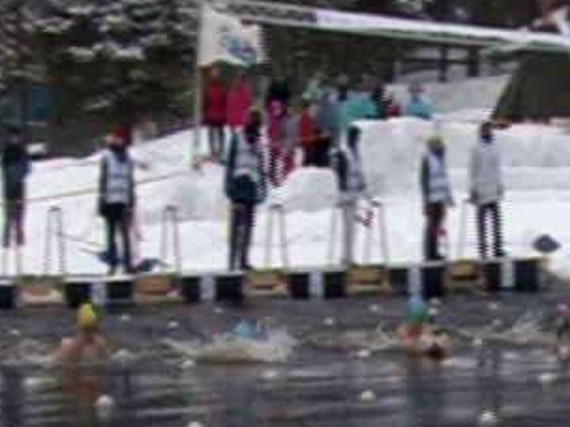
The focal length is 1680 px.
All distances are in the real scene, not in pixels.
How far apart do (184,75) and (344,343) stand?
17344 millimetres

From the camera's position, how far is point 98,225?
21760 mm

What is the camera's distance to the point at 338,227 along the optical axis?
820 inches

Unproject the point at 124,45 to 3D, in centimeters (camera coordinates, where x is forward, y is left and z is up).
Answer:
(2780, 265, 277)

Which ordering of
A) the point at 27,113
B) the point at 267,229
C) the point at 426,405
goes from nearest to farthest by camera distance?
the point at 426,405
the point at 267,229
the point at 27,113

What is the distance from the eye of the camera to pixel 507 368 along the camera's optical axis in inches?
439

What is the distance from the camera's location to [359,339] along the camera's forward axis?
12675mm

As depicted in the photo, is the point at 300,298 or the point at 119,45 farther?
the point at 119,45

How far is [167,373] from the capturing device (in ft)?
36.5

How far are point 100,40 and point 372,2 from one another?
512cm

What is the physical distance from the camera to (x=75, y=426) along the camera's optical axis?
8914 millimetres

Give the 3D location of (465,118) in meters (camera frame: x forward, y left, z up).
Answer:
(29.31, -3.17, 1.66)

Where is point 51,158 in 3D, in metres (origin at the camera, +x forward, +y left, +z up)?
(28.89, 4.00, 0.95)

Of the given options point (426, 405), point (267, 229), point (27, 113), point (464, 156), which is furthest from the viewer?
point (27, 113)

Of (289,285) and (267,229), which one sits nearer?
(289,285)

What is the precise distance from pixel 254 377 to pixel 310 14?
15.4 meters

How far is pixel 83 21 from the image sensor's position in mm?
27419

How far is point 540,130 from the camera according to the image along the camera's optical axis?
84.1 ft

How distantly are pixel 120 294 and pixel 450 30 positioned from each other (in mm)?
12556

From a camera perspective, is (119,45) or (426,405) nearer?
(426,405)

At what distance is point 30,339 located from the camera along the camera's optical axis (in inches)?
507

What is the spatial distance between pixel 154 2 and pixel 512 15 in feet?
23.5

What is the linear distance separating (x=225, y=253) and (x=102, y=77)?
9.05 m
